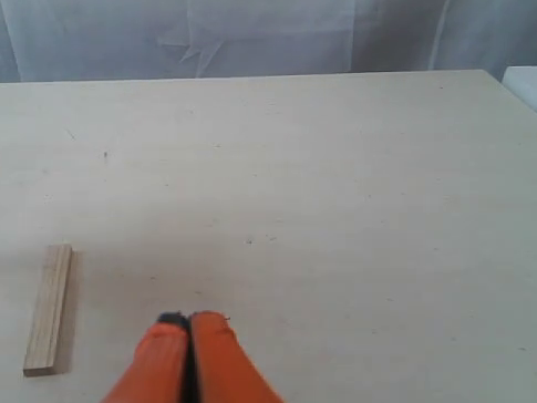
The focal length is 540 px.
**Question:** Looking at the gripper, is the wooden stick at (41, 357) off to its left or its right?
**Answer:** left

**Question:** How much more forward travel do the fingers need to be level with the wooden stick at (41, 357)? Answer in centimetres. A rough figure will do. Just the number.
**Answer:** 17

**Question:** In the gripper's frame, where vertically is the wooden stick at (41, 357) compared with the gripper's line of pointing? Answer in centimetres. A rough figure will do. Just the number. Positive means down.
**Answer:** 12

